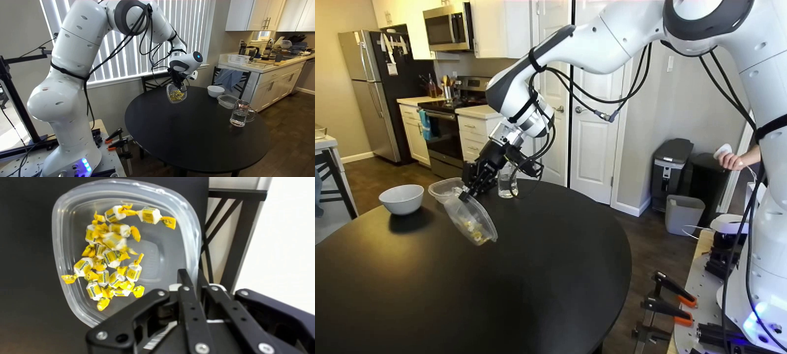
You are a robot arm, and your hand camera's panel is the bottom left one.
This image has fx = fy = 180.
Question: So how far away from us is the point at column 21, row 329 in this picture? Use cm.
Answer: Close to 29.6 centimetres.

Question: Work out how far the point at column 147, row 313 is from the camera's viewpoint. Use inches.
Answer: I'd estimate 4.1 inches.

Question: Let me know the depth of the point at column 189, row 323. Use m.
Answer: I'd estimate 0.086 metres.

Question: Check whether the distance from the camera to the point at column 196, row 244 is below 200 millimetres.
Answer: Yes.

